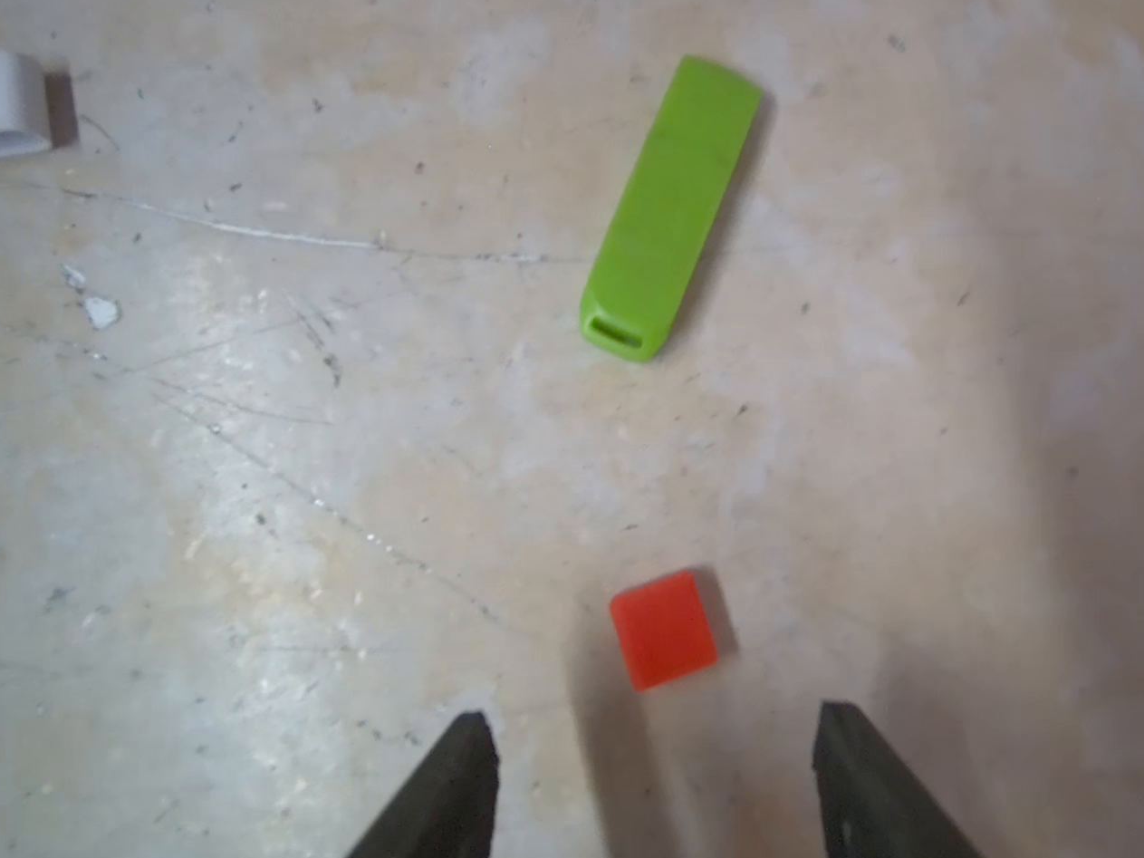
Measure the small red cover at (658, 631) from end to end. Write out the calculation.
Actual size ≈ 1.7 cm
Edges: (621, 644), (706, 616)
Apparent size = √((706 − 621)² + (644 − 616)²) = 89 px
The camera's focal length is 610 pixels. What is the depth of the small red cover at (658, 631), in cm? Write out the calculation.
Depth = focal length × actual size ÷ apparent size = 610 × 1.7 ÷ 89 = 11.7 cm
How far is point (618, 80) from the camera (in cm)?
13.1
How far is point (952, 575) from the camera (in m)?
0.125
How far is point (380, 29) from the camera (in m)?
0.130
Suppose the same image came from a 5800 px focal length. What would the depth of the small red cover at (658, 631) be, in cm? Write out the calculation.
Depth = focal length × actual size ÷ apparent size = 5800 × 1.7 ÷ 89 = 110.8 cm
